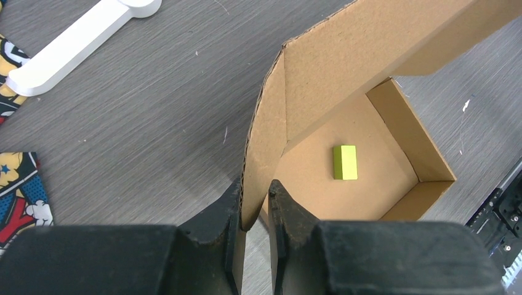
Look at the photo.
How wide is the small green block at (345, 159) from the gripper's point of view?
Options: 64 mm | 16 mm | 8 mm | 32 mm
32 mm
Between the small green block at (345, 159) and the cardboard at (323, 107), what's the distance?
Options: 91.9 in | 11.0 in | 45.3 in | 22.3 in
11.0 in
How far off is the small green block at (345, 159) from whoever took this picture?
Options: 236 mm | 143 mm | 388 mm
388 mm
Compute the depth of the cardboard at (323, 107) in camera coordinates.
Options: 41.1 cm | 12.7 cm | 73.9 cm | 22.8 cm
12.7 cm
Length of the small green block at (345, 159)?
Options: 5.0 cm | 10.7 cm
5.0 cm
